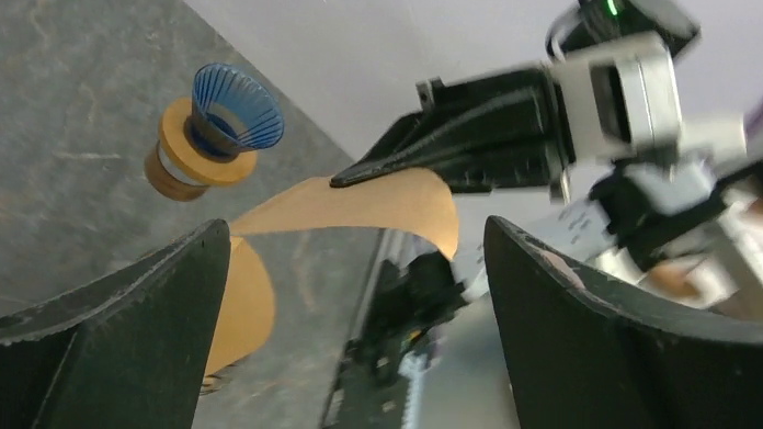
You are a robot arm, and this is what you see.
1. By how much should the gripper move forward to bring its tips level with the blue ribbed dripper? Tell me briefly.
26.0 cm along the approach axis.
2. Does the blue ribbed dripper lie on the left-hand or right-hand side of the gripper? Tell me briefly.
left
